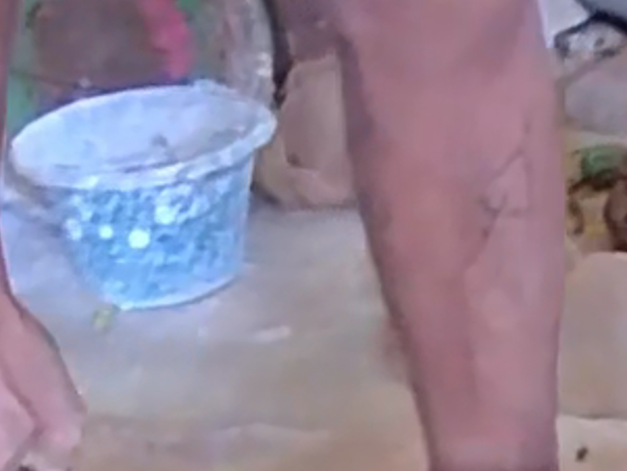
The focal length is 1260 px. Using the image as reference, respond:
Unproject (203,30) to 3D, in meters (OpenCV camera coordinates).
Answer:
(-0.120, -0.224, 1.365)

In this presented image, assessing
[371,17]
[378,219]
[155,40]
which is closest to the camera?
[371,17]

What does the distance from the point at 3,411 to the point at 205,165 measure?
26.96 inches

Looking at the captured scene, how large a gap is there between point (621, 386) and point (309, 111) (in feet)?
1.870

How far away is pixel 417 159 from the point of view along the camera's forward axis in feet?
1.888

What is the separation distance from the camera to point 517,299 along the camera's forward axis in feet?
2.009

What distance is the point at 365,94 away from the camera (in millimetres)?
567

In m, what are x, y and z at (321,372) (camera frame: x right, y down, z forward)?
(0.008, 0.126, 1.172)

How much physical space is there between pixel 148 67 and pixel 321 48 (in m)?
0.237

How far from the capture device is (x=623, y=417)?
974mm

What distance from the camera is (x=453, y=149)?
564mm

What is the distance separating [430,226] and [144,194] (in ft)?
1.875

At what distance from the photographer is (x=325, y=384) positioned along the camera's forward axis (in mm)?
1150

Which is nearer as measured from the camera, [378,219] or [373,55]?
[373,55]

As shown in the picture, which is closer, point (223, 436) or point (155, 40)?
point (223, 436)

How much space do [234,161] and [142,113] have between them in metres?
0.182

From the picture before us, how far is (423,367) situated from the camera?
651mm

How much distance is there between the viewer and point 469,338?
61.5 centimetres

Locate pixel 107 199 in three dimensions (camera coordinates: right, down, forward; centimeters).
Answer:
(-18.5, -3.3, 113.0)

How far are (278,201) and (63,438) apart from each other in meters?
0.921

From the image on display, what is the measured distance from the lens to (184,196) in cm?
115.5

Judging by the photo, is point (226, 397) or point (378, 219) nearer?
point (378, 219)

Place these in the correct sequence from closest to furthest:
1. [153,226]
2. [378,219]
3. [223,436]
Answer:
[378,219] < [223,436] < [153,226]
